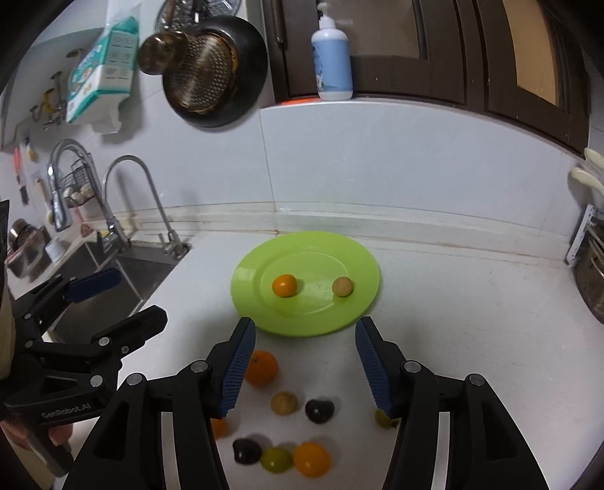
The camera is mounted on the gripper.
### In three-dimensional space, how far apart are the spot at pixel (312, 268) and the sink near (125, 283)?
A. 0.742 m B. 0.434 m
B

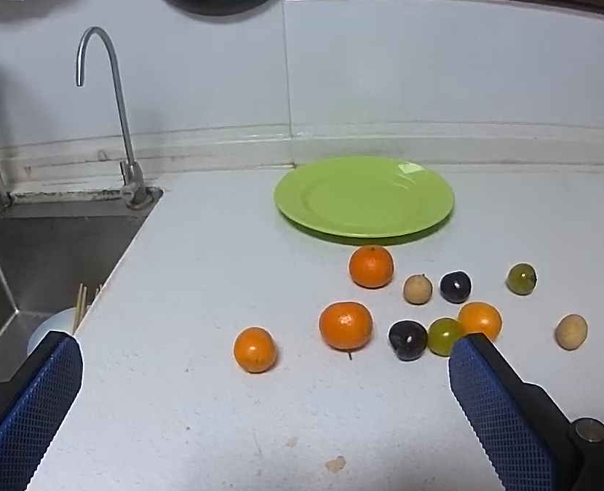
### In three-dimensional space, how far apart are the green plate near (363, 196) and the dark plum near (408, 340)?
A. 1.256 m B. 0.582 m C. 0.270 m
C

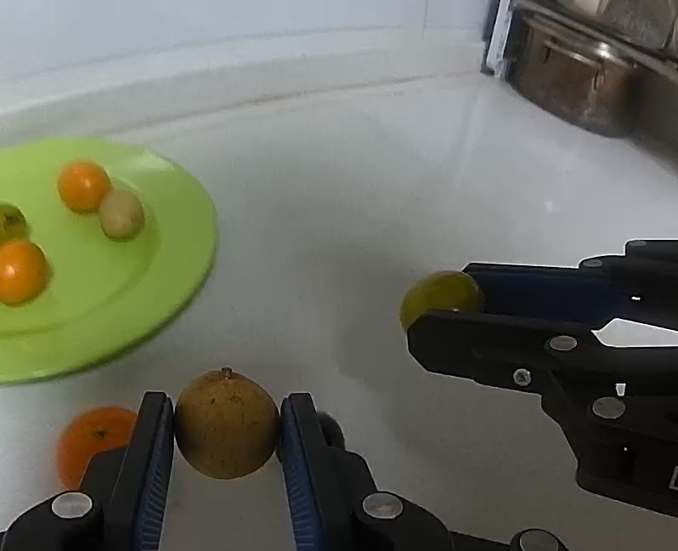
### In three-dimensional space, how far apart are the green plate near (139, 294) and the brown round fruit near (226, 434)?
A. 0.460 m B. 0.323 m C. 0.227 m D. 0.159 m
D

